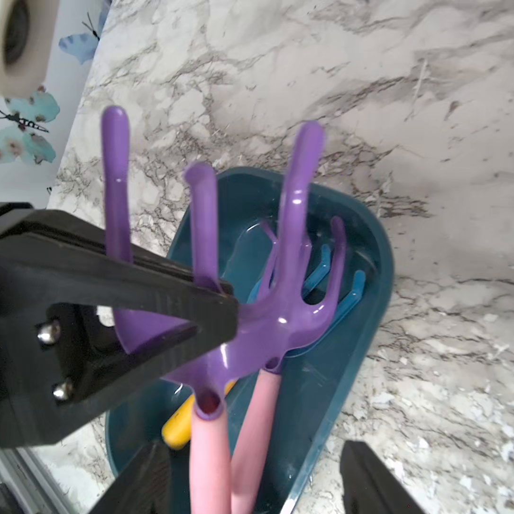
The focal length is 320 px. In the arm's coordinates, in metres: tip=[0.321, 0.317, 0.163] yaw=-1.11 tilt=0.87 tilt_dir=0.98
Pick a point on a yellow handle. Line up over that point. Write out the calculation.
Yellow handle: pixel (177, 427)
Spot straight below the gripper: (330, 426)
Error right in the picture ≈ -0.147 m
Error up in the picture ≈ -0.017 m
Picture right, in the arm's axes = (cos(yaw), sin(yaw)) = (cos(-1.11), sin(-1.11)) = (0.445, -0.896)
Picture up, in the arm's axes = (-sin(yaw), cos(yaw)) = (0.896, 0.445)
Move = error right * picture right + error up * picture up = -0.147 * (0.445, -0.896) + (-0.017) * (0.896, 0.445) = (-0.081, 0.124) m
Goal = tip + move = (0.321, 0.317) + (-0.081, 0.124) = (0.240, 0.441) m
Length of the move = sqrt((-0.081)^2 + 0.124^2) = 0.148 m
Lined up before moving (within 0.02 m)? 0.148 >= 0.02, so no
